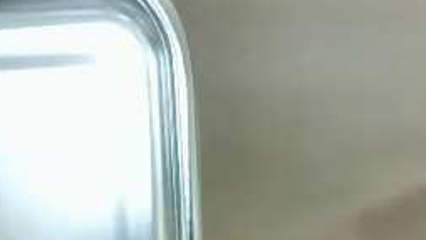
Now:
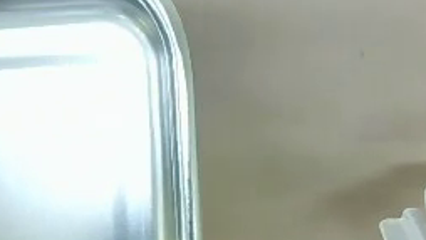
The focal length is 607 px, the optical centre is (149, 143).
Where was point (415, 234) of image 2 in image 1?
out of view
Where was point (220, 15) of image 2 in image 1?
[229, 9]
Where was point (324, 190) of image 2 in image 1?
[343, 214]
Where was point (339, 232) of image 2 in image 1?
out of view
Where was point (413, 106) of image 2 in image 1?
out of view
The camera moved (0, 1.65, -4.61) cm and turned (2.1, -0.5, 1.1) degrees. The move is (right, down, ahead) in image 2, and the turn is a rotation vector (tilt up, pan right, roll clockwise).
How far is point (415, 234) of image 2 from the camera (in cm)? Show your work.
In image 1: out of view, so can't triangulate
Depth by eye ≈ 24.4 cm
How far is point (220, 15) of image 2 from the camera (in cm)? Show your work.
In image 1: (229, 9)
Lens distortion: small
Corrected for the turn = (229, 9) rotated by (-2.1, 0.5, -1.1) degrees = (231, 30)
Parallax in y = 30 − 15 = 15 px
Pixels from centre = 30 − 143 = -113 px
Depth = (focal length × move down − pixels from centre × move ahead) ÷ parallax = (607 × 1.65 − (-113) × (-4.61)) ÷ 15 = (1001.55 − 520.93) ÷ 15 = 480.62 ÷ 15 = 32.0 cm
